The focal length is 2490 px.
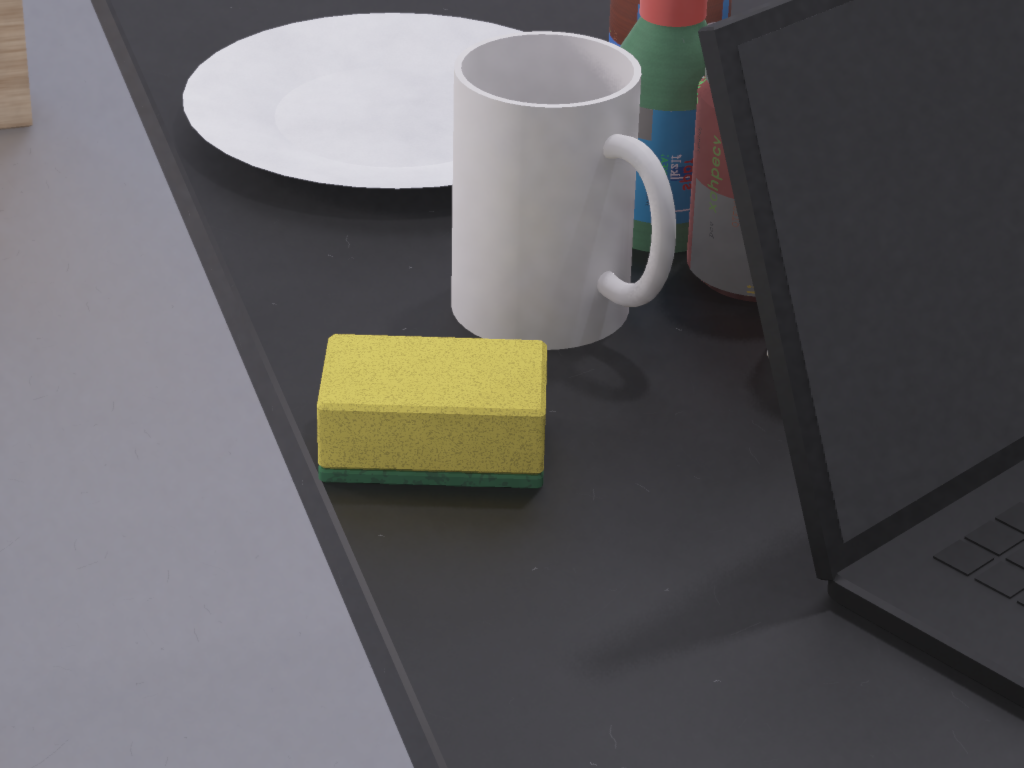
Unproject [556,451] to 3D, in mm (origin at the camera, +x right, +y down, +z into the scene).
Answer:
(18, 27, 1001)

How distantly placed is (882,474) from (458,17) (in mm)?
508

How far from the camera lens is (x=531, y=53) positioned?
1.081 metres

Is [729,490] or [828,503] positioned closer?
[828,503]

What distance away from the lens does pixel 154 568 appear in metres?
2.552

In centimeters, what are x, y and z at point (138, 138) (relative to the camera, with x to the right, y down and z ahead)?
(-51.4, -33.8, 342.6)

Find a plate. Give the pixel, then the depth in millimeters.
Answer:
(339,98), 1279 millimeters

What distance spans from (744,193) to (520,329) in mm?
212

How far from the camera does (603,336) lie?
1.080 m

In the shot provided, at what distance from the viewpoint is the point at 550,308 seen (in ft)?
3.480

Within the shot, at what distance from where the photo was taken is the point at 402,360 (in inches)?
38.96

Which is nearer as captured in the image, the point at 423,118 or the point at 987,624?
the point at 987,624

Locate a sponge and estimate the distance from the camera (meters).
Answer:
(432, 411), 0.960 meters

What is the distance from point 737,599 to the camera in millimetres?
917

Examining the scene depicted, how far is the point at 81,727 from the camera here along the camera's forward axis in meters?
2.329

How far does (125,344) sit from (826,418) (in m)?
2.117

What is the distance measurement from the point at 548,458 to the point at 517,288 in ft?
0.307

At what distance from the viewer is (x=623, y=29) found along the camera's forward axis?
1312mm

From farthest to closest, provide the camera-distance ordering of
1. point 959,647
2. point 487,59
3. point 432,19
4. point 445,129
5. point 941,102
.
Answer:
point 432,19 → point 445,129 → point 487,59 → point 941,102 → point 959,647
